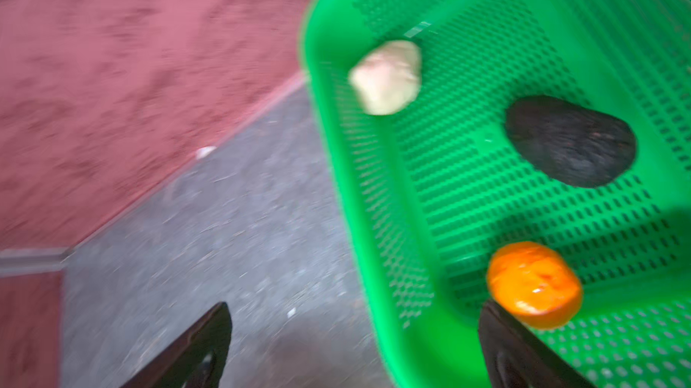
If you slide a card upward over the picture from the bottom, which of the fruit near <533, 283> or the dark wrinkled avocado disappears later?
the dark wrinkled avocado
Cropping slivers off the image's lower edge, which object is lost sooner, the dark wrinkled avocado or the fruit near <533, 283>?
the fruit
Which thirds line would the dark wrinkled avocado have to cross the centre of the frame to reach: left or right?
left
